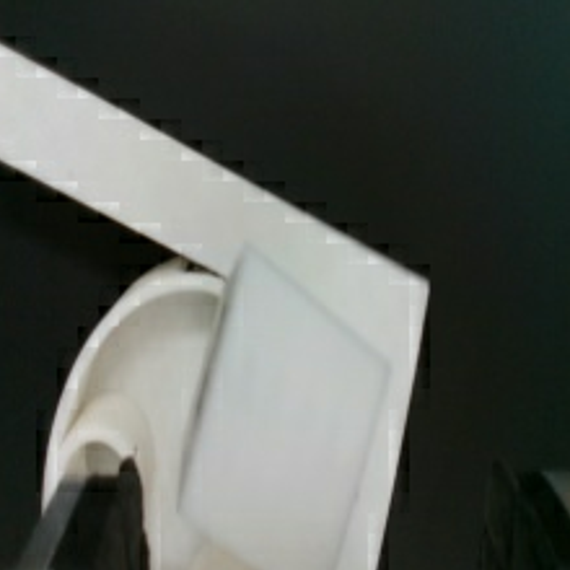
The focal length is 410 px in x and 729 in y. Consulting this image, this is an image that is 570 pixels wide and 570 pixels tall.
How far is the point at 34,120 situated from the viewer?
132 millimetres

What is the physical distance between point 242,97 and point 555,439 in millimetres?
174

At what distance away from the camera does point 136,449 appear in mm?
154

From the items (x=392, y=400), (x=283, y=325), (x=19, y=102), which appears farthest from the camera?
(x=392, y=400)

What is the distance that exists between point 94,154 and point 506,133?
167 mm

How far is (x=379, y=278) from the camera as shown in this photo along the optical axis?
150mm

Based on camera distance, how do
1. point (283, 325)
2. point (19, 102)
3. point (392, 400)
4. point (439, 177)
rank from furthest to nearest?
point (439, 177) > point (392, 400) > point (19, 102) > point (283, 325)

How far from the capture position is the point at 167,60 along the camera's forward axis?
0.163 m

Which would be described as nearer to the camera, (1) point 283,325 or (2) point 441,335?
(1) point 283,325

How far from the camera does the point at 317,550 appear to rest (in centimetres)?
9.0

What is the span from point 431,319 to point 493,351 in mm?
32

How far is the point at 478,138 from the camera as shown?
0.180m

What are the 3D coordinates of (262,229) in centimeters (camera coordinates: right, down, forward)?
(-0.8, -1.1, 14.3)

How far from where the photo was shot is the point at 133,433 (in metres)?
0.155

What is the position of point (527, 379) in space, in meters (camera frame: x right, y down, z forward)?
(0.114, 0.025, 0.193)

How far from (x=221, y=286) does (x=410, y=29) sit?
101mm

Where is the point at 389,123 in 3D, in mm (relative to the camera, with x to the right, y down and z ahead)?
(45, -39, 175)

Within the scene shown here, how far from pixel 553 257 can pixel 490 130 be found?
1.82 inches

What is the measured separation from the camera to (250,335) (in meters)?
0.084

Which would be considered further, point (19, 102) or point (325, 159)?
point (325, 159)

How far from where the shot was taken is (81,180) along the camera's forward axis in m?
0.135

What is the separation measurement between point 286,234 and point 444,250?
0.080 metres

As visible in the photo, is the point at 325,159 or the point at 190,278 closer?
the point at 190,278
